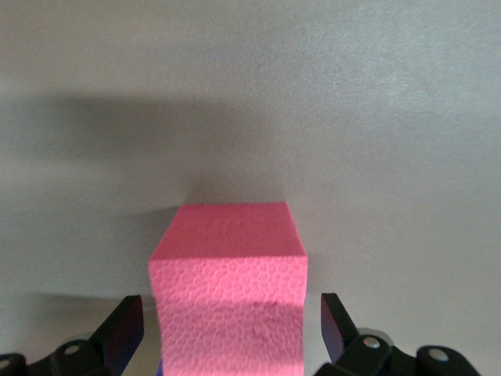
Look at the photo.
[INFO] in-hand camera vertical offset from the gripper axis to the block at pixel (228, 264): up by 1.5 inches
